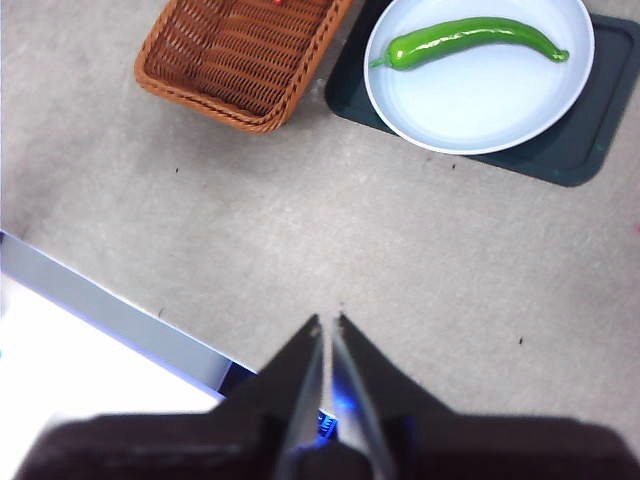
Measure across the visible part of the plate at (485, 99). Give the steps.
Physical size ≈ 19.2 cm
Opposite edges: (364, 77), (587, 77)
Size in the image = 587 - 364 = 223 px
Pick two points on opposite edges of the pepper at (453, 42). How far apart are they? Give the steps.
Physical size ≈ 14.1 cm
Opposite edges: (388, 45), (548, 38)
Size in the image = sqrt((548 - 388)^2 + (45 - 38)^2) = 160 px
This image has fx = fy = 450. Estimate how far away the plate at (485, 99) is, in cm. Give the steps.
Distance from the camera = focal length * physical size / size in the image = 450 * 19.2 / 223 = 38.7 cm
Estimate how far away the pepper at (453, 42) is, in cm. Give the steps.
Distance from the camera = focal length * physical size / size in the image = 450 * 14.1 / 160 = 39.7 cm
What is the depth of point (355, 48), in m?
0.476
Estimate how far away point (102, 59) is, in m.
0.578
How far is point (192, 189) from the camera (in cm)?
49.6
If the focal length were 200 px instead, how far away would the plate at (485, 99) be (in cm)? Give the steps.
Distance from the camera = focal length * physical size / size in the image = 200 * 19.2 / 223 = 17.2 cm
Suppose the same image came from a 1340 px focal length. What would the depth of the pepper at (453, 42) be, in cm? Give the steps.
Distance from the camera = focal length * physical size / size in the image = 1340 * 14.1 / 160 = 118.1 cm
